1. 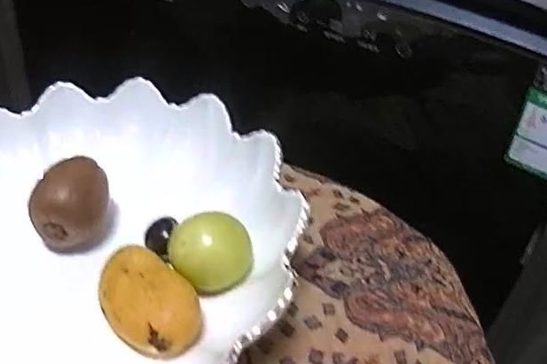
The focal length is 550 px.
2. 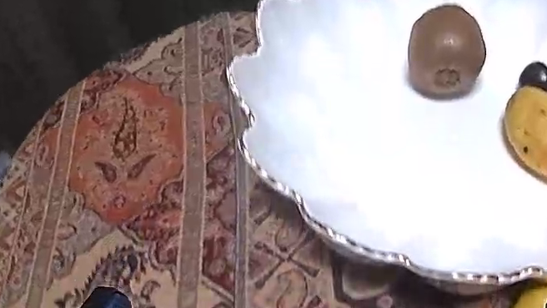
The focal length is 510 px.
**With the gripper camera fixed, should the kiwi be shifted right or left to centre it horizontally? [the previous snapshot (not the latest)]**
Right

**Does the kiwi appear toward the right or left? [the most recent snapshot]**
Right

